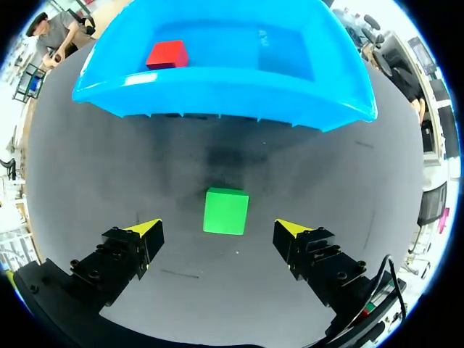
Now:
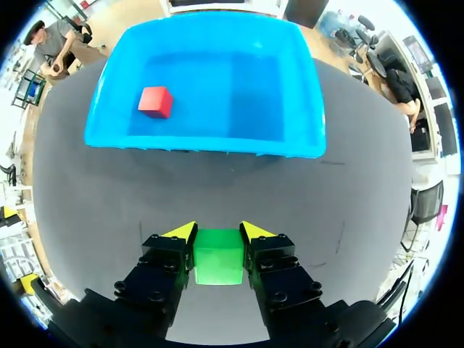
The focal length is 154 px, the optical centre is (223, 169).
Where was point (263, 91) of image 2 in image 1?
[292, 60]
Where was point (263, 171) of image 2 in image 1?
[298, 146]
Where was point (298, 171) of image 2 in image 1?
[333, 149]
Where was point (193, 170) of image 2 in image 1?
[212, 141]
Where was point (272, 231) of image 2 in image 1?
[306, 222]
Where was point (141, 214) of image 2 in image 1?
[138, 201]
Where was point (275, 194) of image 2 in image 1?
[311, 175]
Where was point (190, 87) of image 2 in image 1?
[209, 48]
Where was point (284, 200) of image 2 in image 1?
[320, 183]
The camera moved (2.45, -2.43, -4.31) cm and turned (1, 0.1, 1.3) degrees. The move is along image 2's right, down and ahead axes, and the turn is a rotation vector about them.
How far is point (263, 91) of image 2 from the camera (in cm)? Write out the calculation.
Same point in image 1: (292, 60)
Lens distortion: too large to triangulate
Estimated depth ≈ 17.7 cm
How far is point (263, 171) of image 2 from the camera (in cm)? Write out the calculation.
Same point in image 1: (298, 146)
Lens distortion: too large to triangulate
Estimated depth ≈ 17.8 cm
